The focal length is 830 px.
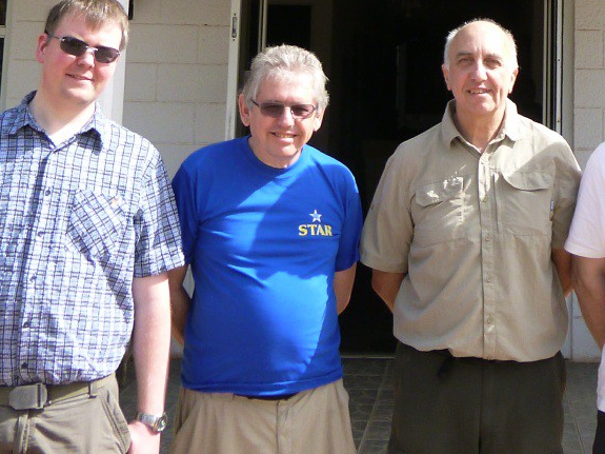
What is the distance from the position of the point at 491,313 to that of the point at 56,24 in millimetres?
1241

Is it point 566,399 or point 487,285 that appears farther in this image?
point 566,399

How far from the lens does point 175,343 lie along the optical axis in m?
4.99

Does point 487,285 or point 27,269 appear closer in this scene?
point 27,269

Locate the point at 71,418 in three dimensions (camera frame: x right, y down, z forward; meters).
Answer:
(-0.49, 0.40, 1.79)

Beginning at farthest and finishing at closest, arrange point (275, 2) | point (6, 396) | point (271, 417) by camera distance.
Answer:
point (275, 2) > point (271, 417) > point (6, 396)

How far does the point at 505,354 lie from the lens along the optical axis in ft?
6.85

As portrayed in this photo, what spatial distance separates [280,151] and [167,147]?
319 centimetres

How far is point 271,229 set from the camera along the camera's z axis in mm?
2069

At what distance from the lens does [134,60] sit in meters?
5.11

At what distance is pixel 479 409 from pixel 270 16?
380 centimetres

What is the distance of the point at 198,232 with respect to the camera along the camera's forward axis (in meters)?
2.10

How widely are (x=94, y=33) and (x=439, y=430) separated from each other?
50.3 inches

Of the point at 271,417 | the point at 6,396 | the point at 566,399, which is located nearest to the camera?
the point at 6,396

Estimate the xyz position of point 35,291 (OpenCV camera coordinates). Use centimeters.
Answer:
(-55, 13, 176)

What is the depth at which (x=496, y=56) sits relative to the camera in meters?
2.12

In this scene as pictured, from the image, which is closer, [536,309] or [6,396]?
[6,396]

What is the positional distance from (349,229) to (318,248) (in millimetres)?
172

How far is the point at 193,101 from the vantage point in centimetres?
512

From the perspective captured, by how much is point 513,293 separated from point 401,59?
3.82 m

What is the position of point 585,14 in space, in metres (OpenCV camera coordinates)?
(1.72, -1.29, 4.96)

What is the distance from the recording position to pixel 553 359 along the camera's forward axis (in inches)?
86.2

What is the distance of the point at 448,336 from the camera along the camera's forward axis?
2.12 metres
